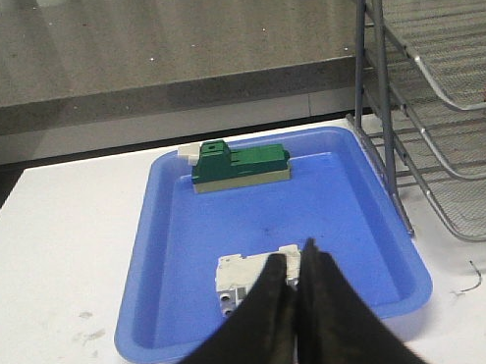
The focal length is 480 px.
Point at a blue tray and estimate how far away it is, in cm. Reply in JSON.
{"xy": [334, 201], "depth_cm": 54.7}
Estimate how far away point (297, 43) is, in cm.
75.1
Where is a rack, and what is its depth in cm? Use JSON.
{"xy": [462, 27], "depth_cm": 53.5}
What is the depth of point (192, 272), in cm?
47.5
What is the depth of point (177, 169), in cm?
61.5
